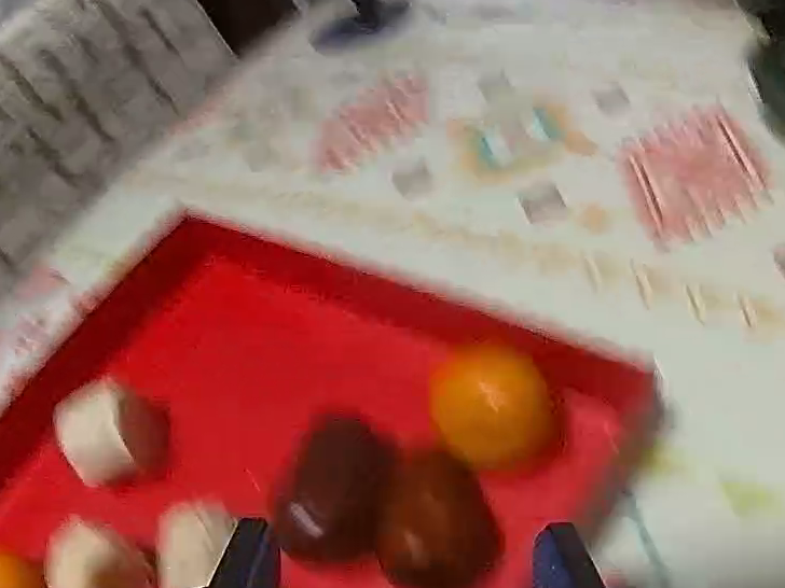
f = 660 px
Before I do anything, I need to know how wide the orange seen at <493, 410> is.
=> About 34 mm.
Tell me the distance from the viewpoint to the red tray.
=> About 275 mm.
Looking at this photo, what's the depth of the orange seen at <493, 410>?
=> About 180 mm.
